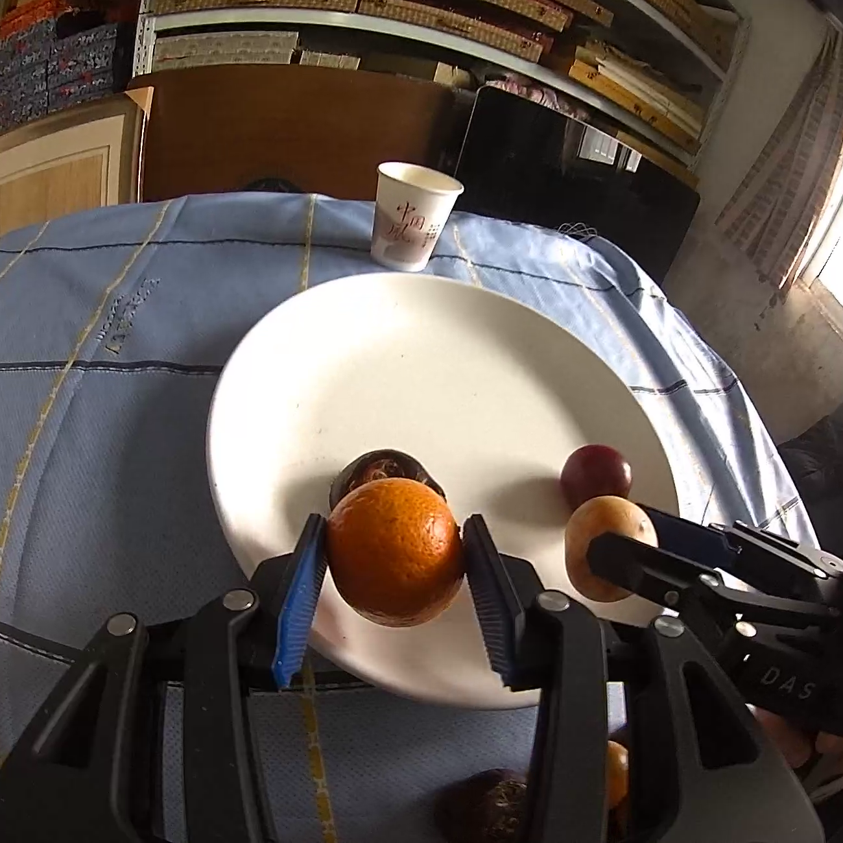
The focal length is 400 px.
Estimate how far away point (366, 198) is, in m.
1.02
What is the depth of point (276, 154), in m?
0.86
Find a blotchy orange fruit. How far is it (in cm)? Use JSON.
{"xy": [394, 543], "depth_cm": 10.4}
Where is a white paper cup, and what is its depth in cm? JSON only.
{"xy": [416, 197], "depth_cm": 27.5}
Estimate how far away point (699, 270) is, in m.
1.14
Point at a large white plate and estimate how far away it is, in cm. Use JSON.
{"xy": [456, 376], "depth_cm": 25.1}
